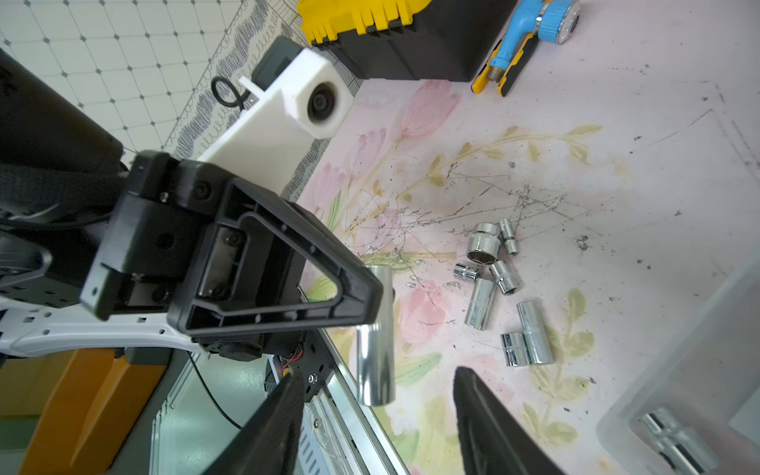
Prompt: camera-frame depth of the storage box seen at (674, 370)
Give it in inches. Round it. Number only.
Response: 7

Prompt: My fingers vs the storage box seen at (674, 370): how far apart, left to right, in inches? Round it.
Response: right 8

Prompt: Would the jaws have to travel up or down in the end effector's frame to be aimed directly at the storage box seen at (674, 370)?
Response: down

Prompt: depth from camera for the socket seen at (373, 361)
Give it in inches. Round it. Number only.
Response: 4

